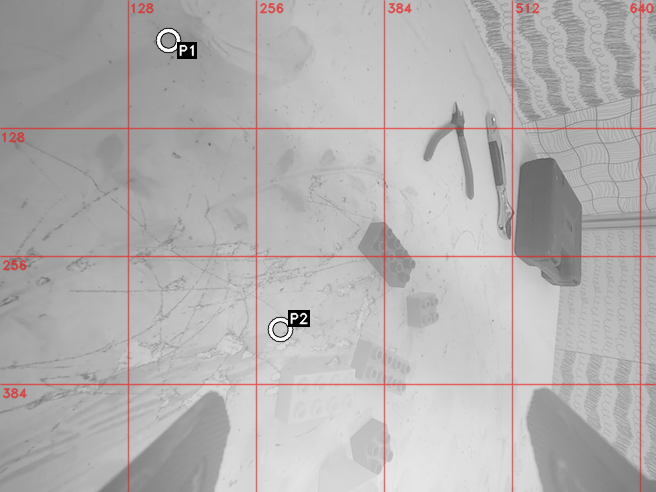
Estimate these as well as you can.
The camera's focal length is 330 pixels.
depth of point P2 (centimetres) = 28
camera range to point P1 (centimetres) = 22
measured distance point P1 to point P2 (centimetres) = 20
